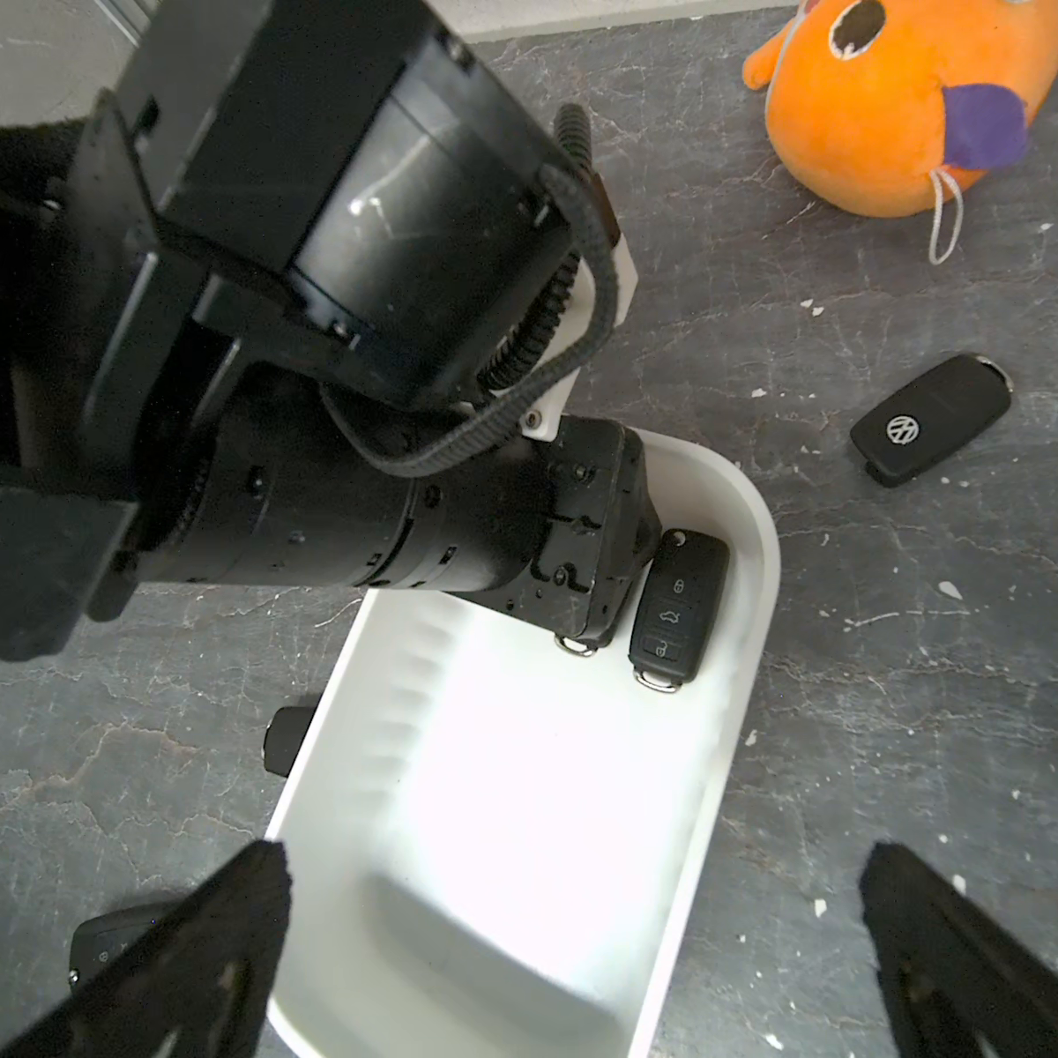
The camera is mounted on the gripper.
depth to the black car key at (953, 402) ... 259 mm
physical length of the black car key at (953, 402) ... 68 mm
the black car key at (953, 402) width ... 35 mm
